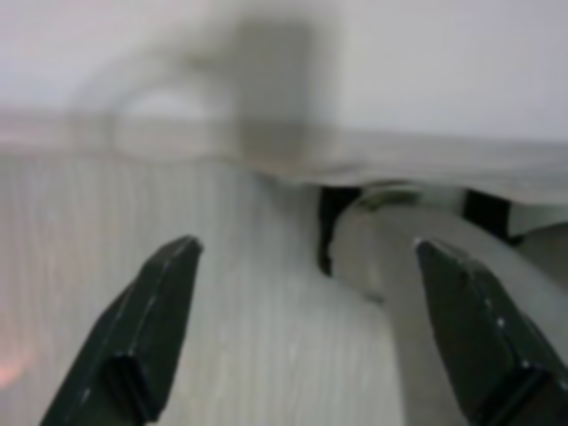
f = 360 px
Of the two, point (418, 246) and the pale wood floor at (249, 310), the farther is the pale wood floor at (249, 310).
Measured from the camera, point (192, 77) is 16.9 cm away.
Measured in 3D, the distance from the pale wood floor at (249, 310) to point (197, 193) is 24.6 cm.
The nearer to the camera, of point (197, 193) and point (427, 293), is point (427, 293).
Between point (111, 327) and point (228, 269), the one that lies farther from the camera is point (228, 269).
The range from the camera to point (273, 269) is 67.8 cm.
